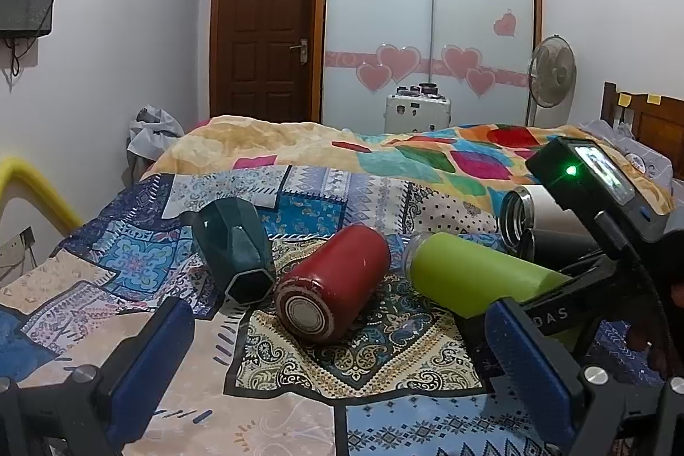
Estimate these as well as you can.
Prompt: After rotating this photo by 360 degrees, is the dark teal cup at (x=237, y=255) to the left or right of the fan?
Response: left

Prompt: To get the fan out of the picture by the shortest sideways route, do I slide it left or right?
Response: right

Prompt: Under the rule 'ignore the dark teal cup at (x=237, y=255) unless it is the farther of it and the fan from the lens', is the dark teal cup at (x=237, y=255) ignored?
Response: yes

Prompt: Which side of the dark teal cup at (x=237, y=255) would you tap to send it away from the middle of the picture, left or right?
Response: right

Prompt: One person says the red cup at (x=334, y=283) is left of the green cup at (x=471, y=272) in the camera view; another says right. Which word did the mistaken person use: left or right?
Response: right

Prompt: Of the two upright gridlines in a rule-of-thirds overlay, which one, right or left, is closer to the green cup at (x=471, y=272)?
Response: right

